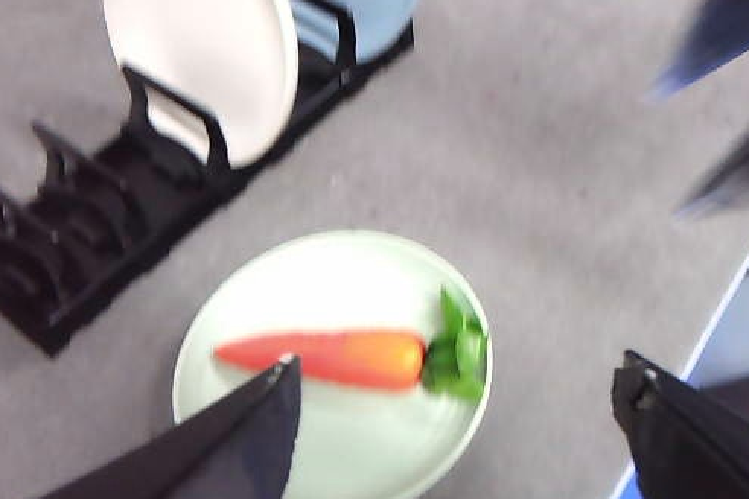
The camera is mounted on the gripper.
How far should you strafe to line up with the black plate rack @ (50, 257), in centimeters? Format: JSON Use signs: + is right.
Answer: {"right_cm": -28.3}
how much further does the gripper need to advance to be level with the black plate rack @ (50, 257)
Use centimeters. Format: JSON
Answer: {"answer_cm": 33.1}
